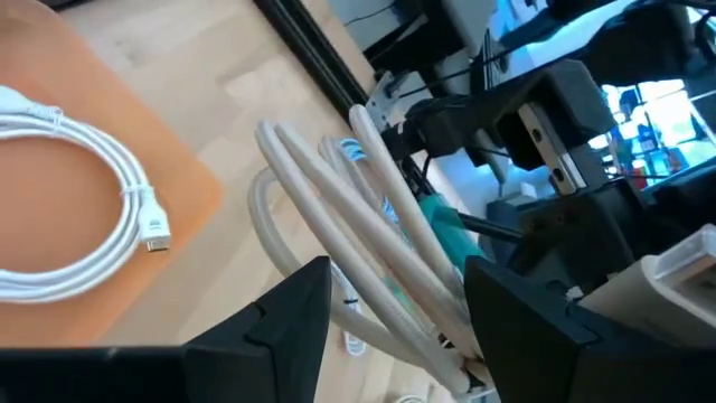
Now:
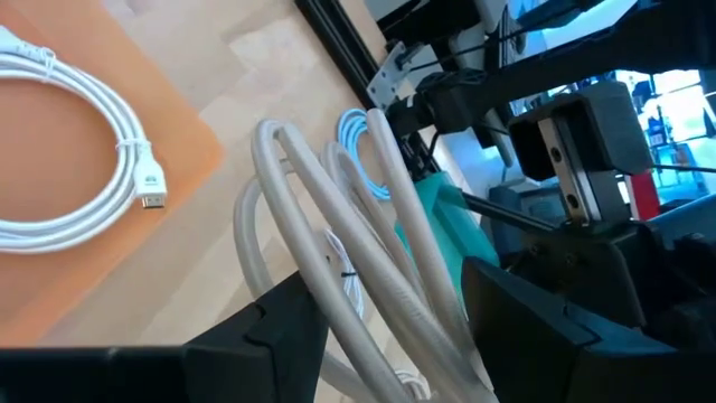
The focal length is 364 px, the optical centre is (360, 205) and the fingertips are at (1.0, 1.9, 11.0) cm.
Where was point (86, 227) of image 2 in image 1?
[94, 274]
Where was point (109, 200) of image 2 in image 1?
[114, 246]
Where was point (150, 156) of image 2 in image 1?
[153, 200]
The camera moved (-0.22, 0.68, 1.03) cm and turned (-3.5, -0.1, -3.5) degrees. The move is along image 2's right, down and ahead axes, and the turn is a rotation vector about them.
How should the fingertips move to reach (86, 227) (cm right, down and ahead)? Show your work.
In image 1: (94, 274)
Lens distortion: small
Corrected for the turn = (94, 274) rotated by (3.5, 0.1, 3.5) degrees = (94, 235)
Shift in x = 94 - 86 = 8 px, too small to triangulate
Estimated depth ≈ 24.5 cm
Right of the camera ≈ -18.7 cm
Down from the camera ≈ 1.5 cm
From the fingertips = (right, down, depth) - fingertips = (-18.7, 1.5, 24.5) - (1.0, 1.9, 11.0) = (-19.7, -0.4, 13.5) cm
Between the fingers? no
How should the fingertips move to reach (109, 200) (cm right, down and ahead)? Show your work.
In image 1: (114, 246)
Lens distortion: small
Corrected for the turn = (114, 246) rotated by (3.5, 0.1, 3.5) degrees = (114, 209)
Shift in y = 209 - 200 = 9 px, too small to triangulate
Estimated depth ≈ 25.9 cm
Right of the camera ≈ -18.2 cm
Down from the camera ≈ -0.3 cm
From the fingertips = (right, down, depth) - fingertips = (-18.2, -0.3, 25.9) - (1.0, 1.9, 11.0) = (-19.2, -2.2, 14.9) cm
Between the fingers? no
